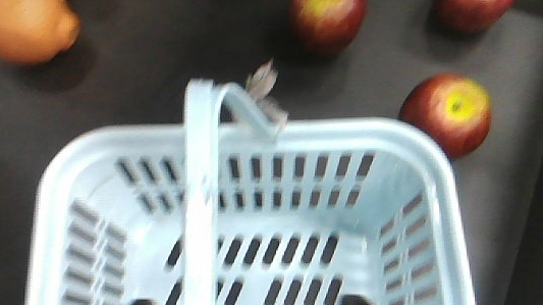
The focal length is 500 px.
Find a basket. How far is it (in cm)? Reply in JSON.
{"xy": [324, 210], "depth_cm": 47.0}
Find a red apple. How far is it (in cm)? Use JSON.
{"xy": [467, 6], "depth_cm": 49.8}
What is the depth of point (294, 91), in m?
0.535
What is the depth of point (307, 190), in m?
0.430
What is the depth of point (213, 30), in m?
0.566
